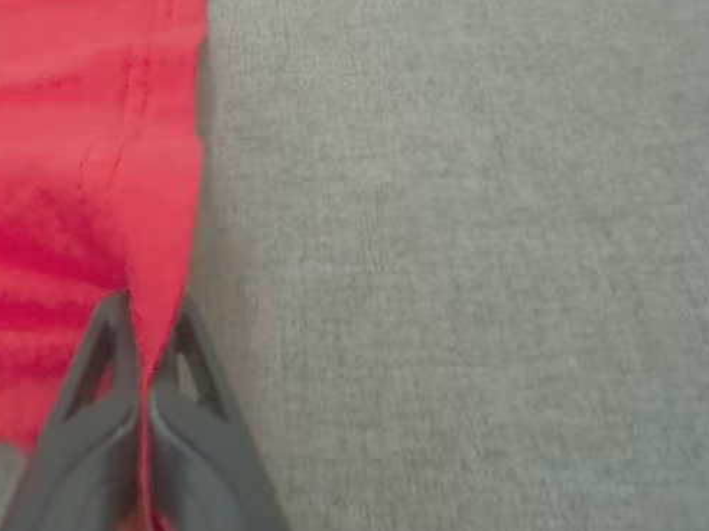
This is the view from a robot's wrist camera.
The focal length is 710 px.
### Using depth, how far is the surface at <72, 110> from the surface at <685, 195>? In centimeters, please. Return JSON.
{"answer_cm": 15.5}

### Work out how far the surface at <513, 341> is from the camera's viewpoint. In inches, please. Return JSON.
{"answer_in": 6.3}

